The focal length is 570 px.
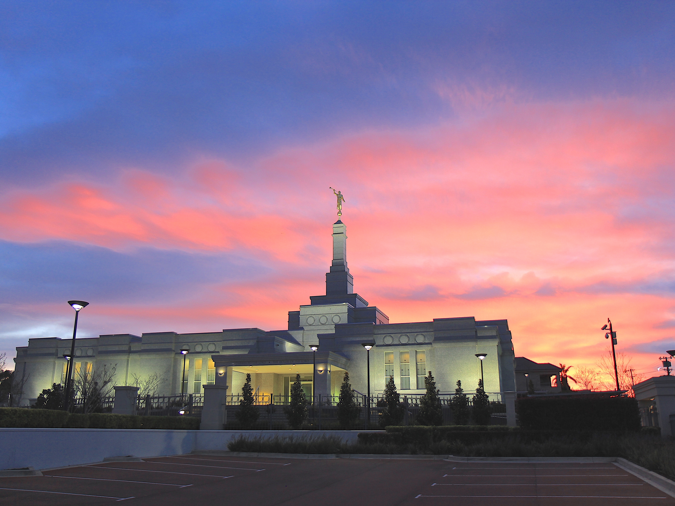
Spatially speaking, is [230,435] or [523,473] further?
[230,435]

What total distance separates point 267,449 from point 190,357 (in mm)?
30609

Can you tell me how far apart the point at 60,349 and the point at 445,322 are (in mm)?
35850

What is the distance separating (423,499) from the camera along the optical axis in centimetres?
1111

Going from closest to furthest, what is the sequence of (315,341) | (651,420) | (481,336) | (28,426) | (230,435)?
(28,426)
(230,435)
(651,420)
(481,336)
(315,341)

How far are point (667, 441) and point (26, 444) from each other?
65.6 feet

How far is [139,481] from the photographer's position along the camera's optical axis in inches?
551

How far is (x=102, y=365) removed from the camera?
2047 inches

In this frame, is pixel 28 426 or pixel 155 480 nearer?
pixel 155 480

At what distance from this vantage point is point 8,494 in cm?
1140

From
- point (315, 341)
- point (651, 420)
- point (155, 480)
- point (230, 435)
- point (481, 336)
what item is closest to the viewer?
point (155, 480)

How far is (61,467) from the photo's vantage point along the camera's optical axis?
16208mm

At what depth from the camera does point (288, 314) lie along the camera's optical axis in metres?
59.3

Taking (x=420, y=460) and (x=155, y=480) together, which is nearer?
(x=155, y=480)

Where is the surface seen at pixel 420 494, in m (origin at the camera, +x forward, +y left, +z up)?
(11.83, -1.72, -5.00)

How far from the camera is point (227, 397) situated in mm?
42329

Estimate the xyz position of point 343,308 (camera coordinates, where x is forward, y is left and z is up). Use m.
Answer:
(53.28, -0.55, -5.25)

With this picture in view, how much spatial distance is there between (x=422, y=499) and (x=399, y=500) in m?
0.45

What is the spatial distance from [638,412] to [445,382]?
2122 centimetres

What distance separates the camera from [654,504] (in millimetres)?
9845

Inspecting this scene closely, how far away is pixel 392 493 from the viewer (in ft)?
39.9

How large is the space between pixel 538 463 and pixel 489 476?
425 centimetres

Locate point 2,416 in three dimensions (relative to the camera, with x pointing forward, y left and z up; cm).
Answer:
(1602, 940, -461)
